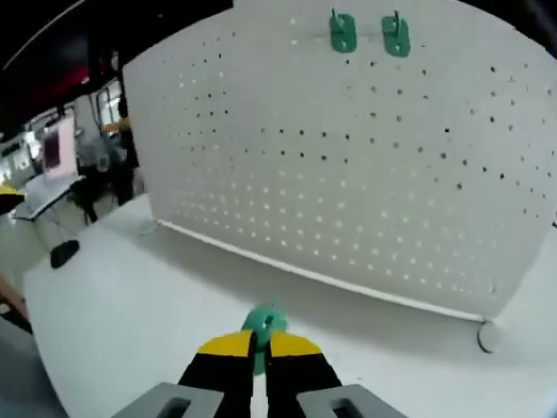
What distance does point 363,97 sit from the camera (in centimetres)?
19.1

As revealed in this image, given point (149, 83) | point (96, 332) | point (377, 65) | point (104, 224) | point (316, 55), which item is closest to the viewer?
point (377, 65)

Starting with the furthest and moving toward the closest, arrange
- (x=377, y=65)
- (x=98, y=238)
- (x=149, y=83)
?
1. (x=98, y=238)
2. (x=149, y=83)
3. (x=377, y=65)

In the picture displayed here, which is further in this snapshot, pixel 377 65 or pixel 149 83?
pixel 149 83

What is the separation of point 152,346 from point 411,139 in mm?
376

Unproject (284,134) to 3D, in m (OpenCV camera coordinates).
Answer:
(0.008, -0.085, 0.250)

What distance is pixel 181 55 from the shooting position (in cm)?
25.2

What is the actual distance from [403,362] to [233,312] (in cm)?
22.9

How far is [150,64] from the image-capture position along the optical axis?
28.1 cm

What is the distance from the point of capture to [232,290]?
0.307m

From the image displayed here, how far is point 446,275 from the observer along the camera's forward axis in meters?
0.220

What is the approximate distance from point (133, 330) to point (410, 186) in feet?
1.262

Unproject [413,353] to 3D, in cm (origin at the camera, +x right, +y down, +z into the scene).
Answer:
(17.0, 16.9, 19.6)

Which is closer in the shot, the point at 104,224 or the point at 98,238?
the point at 98,238

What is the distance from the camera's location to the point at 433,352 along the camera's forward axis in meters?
0.189

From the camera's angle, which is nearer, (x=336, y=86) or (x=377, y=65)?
(x=377, y=65)

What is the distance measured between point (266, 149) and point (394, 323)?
0.278 meters

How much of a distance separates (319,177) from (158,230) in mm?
381

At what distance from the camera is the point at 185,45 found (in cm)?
24.1

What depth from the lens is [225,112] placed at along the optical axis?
270mm

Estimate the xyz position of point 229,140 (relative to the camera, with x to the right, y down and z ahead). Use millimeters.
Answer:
(-63, -93, 288)

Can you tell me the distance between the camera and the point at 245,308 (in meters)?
0.278

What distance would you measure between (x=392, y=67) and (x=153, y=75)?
352mm
